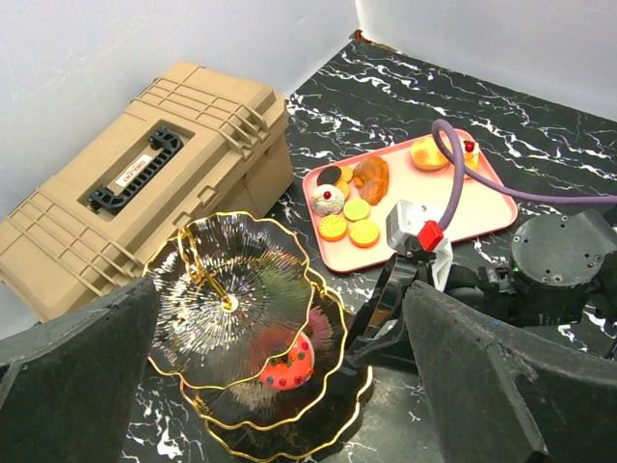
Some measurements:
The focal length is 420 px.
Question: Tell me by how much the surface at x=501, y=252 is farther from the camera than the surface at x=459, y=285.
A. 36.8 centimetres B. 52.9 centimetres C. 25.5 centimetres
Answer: C. 25.5 centimetres

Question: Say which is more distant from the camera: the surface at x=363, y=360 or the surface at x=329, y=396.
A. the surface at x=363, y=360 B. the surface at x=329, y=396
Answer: B. the surface at x=329, y=396

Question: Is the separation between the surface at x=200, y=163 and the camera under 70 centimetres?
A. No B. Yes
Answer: B. Yes

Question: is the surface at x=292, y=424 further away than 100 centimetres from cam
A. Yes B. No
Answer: B. No

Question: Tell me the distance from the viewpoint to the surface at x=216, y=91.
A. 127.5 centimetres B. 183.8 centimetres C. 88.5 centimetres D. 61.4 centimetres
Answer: D. 61.4 centimetres

